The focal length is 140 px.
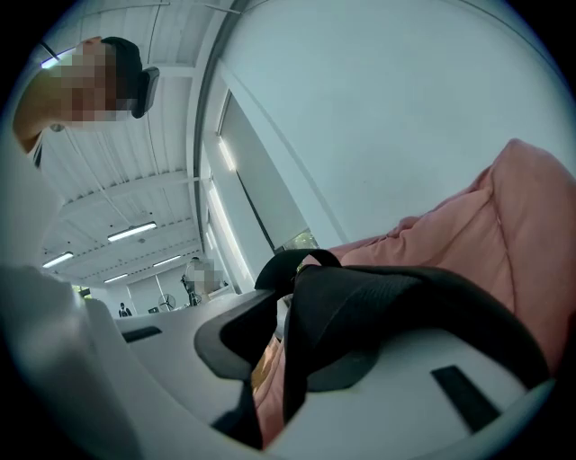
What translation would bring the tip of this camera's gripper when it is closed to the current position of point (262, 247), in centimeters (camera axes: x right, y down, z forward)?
(-24.1, 15.7, 112.7)

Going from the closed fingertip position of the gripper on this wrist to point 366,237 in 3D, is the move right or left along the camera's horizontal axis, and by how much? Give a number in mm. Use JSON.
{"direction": "right", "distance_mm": 225}

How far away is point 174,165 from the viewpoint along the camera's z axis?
1.90 meters

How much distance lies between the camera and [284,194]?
90.9 centimetres

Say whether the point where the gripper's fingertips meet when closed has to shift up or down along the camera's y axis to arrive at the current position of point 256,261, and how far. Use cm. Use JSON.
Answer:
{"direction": "down", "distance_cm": 27.2}

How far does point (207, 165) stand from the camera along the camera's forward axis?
1938 mm

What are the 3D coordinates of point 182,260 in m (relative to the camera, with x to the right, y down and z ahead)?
(-4.258, 1.443, 4.496)

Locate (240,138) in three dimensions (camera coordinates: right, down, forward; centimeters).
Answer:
(-46.9, -83.9, 114.8)

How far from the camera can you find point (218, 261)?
4001 millimetres

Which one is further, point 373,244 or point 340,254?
point 340,254

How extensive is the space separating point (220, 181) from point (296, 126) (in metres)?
1.15

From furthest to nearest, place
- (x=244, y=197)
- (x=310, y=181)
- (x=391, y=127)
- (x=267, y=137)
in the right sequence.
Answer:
(x=244, y=197) > (x=267, y=137) > (x=310, y=181) > (x=391, y=127)

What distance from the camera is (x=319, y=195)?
0.43 m

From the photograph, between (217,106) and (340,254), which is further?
(217,106)

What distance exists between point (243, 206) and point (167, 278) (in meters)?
5.72

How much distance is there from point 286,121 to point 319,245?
1.585ft

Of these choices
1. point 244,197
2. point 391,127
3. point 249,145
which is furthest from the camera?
point 244,197

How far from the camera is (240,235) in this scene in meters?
1.17

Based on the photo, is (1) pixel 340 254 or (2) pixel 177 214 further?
(2) pixel 177 214

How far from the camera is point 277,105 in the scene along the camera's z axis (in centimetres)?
44.8

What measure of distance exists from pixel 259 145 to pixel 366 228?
98.4 cm

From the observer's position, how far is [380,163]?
276 millimetres

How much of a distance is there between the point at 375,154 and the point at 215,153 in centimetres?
171.2

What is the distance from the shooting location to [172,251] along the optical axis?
3952mm

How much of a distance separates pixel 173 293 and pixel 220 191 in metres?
5.67

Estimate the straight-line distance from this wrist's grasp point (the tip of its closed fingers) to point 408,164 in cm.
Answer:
35.2

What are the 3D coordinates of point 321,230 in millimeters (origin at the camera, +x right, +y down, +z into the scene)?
(111, 19, 454)
